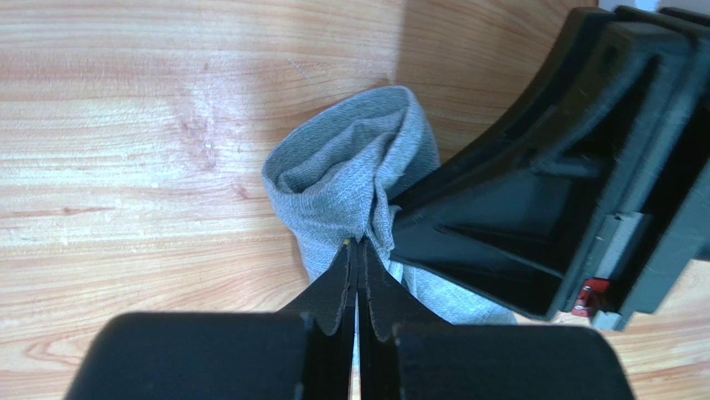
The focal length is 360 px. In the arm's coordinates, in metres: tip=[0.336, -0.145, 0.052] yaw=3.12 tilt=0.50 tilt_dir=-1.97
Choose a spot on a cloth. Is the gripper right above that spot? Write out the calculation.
Cloth: at (351, 159)
Where the gripper would land: (342, 207)
Offset right in the image ≈ 0.000 m
Offset up in the image ≈ 0.032 m
Image right, in the arm's axes = (cos(yaw), sin(yaw)) = (cos(3.12), sin(3.12)) = (-1.000, 0.022)
Image up, in the arm's axes = (-sin(yaw), cos(yaw)) = (-0.022, -1.000)
Move = offset right · image right + offset up · image up = 0.000 · (-1.000, 0.022) + 0.032 · (-0.022, -1.000) = (-0.001, -0.032) m
Goal = tip + move = (0.336, -0.145) + (-0.001, -0.032) = (0.335, -0.177) m
Length of the move = √((-0.001)² + (-0.032)²) = 0.032 m
Lined up (within 0.02 m)? 0.032 ≥ 0.02, so no
